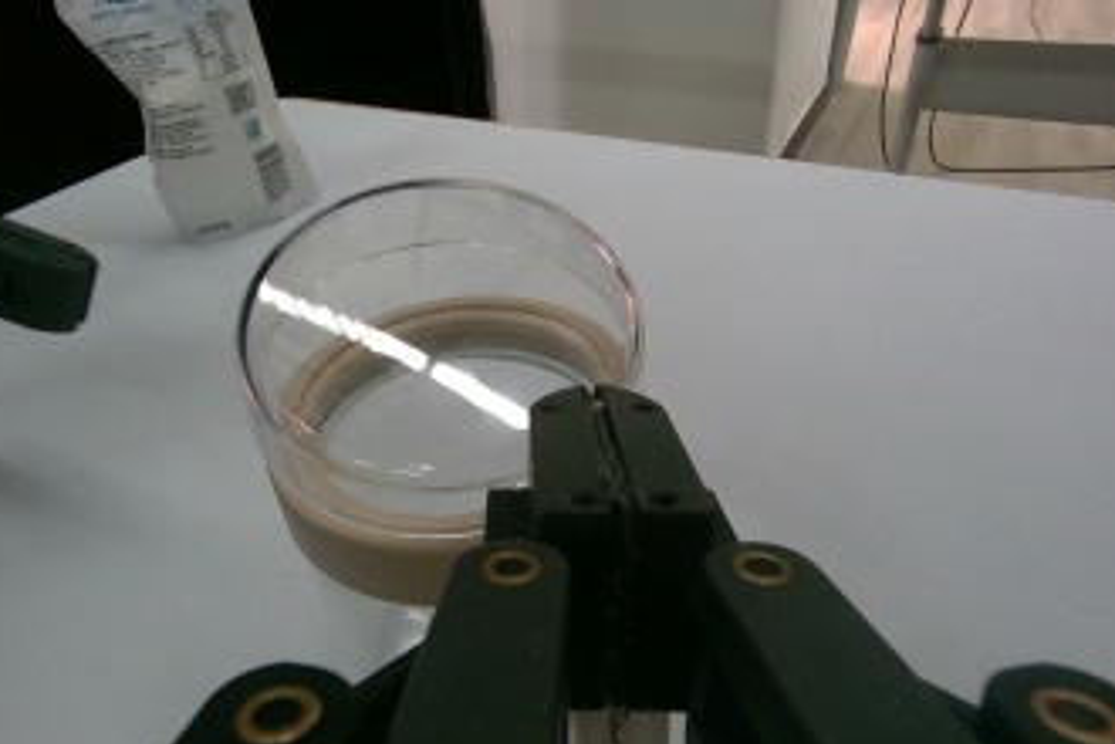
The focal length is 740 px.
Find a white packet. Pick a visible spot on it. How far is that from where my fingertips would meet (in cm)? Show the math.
Where the fingertips would meet: pixel (587, 448), depth ≈ 11.2 cm
White packet: pixel (180, 45), depth ≈ 37.6 cm
Forward = object depth - fingertip depth = 37.6 - 11.2 = 26.4 cm
Right of the fingertips ≈ -18.9 cm
Down from the fingertips ≈ -19.2 cm
Distance = √(forward² + right² + down²) = √(26.4² + (-18.9)² + (-19.2)²) = 37.7 cm
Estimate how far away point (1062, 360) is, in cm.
29.1
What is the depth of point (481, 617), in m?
0.064
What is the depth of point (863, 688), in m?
0.055
